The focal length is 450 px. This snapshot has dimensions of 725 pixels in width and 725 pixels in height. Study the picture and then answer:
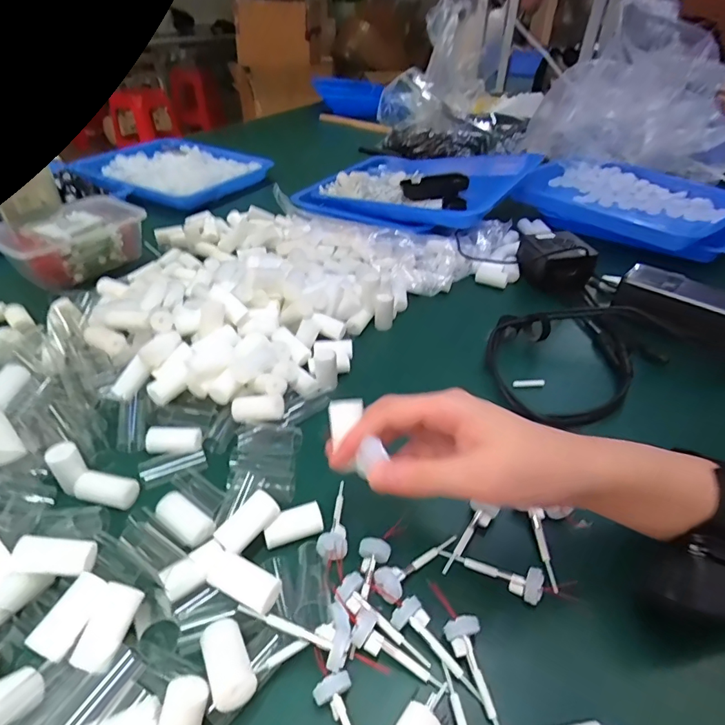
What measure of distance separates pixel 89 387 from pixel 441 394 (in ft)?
1.06

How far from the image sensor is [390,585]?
11.19 inches

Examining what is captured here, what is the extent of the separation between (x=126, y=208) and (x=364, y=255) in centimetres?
34.4

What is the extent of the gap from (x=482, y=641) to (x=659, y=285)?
0.44 metres

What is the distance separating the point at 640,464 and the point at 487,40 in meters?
1.43

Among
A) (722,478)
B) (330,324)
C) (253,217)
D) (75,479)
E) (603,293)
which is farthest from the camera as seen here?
(253,217)

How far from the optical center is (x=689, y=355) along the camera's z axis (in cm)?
48.2

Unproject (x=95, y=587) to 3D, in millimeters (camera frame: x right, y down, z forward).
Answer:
(-154, 130, 261)

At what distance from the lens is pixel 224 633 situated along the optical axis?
0.25 metres

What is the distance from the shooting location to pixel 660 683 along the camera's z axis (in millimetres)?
275

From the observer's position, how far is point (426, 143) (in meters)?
0.99

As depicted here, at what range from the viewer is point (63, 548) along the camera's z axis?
28.0 centimetres

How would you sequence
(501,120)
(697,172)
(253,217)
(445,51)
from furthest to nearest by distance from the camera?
(445,51) → (501,120) → (697,172) → (253,217)

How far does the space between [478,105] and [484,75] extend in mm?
85

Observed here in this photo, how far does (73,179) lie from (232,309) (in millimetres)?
592

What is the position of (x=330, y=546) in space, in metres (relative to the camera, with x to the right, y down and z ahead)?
(-0.021, 0.123, 0.304)

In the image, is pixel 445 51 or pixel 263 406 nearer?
pixel 263 406

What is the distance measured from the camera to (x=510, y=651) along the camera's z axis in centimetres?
29.7

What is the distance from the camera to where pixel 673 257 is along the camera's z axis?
2.219 ft

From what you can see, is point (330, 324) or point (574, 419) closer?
point (574, 419)

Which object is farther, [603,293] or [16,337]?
[603,293]

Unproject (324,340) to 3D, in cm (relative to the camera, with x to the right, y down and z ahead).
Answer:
(-4.0, -2.3, 47.8)

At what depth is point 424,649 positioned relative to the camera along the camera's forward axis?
10.51 inches
